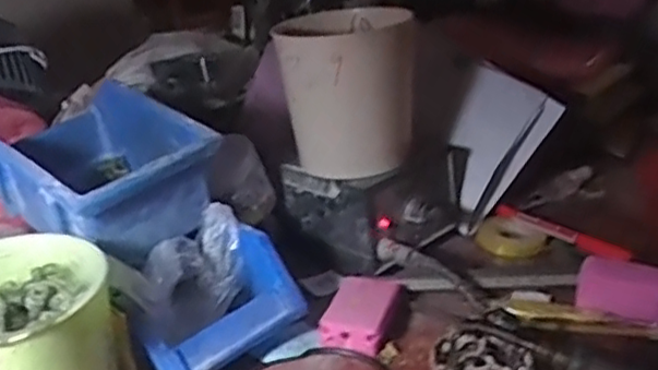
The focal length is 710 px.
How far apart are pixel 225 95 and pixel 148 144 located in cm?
18.1

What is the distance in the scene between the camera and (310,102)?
57.1cm

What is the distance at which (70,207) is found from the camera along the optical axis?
44.7 centimetres

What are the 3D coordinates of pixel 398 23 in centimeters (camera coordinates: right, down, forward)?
(5.9, -13.7, 60.2)

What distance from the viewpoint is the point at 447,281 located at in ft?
1.853

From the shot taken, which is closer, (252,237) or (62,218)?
(62,218)

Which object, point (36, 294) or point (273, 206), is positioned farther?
point (273, 206)

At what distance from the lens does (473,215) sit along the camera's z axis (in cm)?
65.9

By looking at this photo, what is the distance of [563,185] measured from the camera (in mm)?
732

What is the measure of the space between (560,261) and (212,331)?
30.4cm

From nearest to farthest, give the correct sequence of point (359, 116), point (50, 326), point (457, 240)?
1. point (50, 326)
2. point (359, 116)
3. point (457, 240)

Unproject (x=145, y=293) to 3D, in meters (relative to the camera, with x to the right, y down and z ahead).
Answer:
(-0.118, 0.070, 0.456)

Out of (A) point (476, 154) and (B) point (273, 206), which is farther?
(A) point (476, 154)

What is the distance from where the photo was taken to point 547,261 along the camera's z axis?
1.989ft

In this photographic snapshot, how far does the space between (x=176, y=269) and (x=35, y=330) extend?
12.8 centimetres

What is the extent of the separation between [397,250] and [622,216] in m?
0.237

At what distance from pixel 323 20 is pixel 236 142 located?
0.441 ft

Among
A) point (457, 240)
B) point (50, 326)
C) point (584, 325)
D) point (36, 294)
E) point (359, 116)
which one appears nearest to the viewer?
point (50, 326)

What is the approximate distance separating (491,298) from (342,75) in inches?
8.33

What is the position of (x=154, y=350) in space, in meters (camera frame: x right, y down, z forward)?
(-0.112, 0.106, 0.452)

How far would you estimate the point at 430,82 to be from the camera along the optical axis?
640 mm

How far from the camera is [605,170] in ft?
2.511

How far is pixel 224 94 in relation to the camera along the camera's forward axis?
0.746 m
